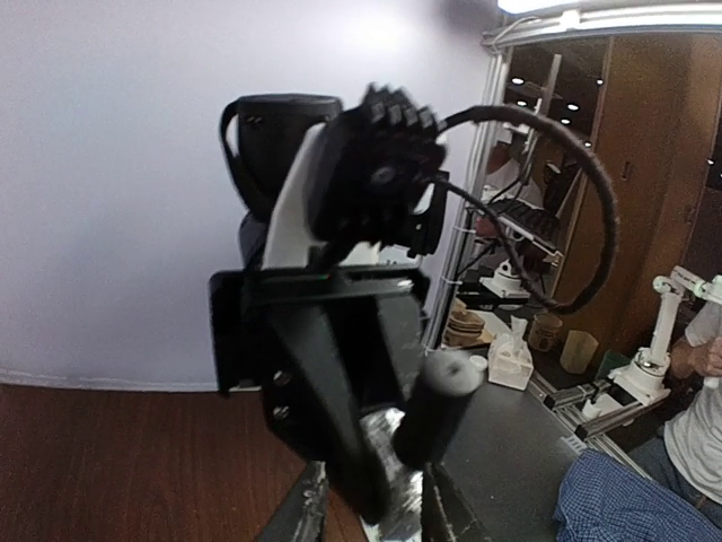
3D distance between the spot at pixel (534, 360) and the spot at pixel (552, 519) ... 226.1 cm
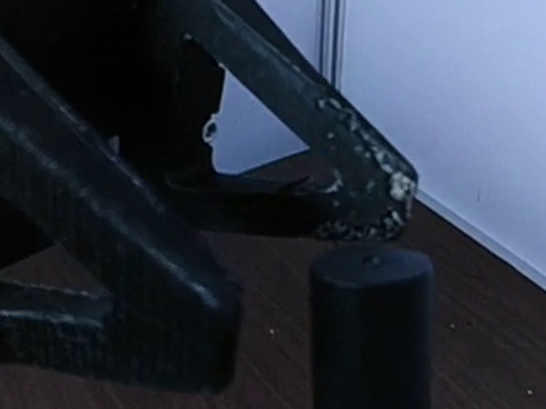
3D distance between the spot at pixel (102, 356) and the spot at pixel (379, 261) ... 3.7 cm
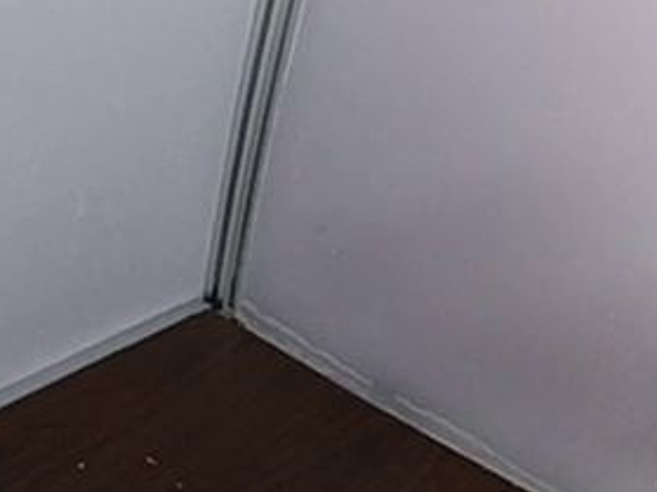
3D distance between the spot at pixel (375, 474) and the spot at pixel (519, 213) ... 26.4 cm
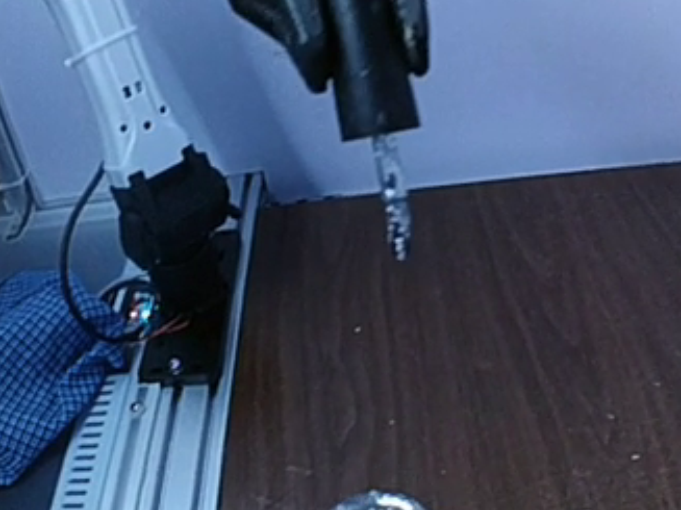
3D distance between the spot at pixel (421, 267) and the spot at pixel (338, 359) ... 13.0 cm
